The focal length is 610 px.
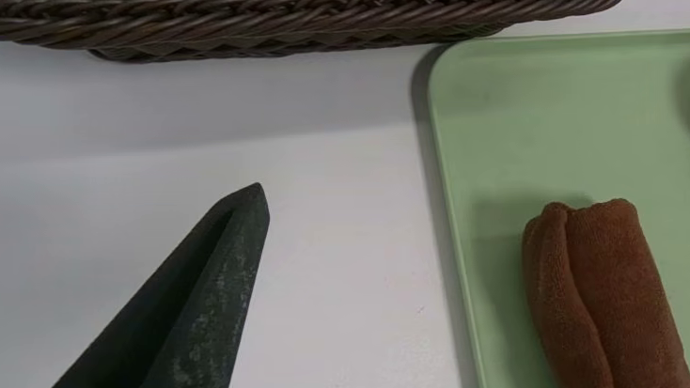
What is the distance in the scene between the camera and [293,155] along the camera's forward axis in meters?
0.340

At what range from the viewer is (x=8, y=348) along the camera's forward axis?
0.304m

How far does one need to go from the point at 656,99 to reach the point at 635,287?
0.156 m

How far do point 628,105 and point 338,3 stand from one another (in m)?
0.210

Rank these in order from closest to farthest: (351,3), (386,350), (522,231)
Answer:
(351,3), (386,350), (522,231)

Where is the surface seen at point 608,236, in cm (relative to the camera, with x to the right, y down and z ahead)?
(12.7, 2.0, 27.7)

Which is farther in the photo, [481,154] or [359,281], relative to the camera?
[481,154]

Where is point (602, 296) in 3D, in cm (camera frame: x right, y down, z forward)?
(12.1, 4.8, 27.0)

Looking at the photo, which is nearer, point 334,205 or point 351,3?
point 351,3

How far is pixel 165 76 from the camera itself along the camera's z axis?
0.347m

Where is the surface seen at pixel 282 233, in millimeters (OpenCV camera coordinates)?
(-31, 21, 327)

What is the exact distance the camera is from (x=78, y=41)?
0.810 ft

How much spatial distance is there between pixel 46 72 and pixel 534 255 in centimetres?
26.8

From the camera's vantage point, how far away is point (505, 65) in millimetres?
363

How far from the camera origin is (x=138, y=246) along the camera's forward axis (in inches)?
12.63

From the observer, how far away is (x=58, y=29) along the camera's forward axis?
0.242 meters

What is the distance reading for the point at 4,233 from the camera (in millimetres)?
319

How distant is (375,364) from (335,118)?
0.136 metres

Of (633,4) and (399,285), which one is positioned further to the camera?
(633,4)

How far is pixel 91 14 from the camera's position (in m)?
0.244

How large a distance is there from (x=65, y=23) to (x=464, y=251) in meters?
0.210

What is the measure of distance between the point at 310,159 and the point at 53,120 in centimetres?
13.0

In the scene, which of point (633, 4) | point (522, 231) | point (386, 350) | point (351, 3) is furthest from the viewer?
point (633, 4)
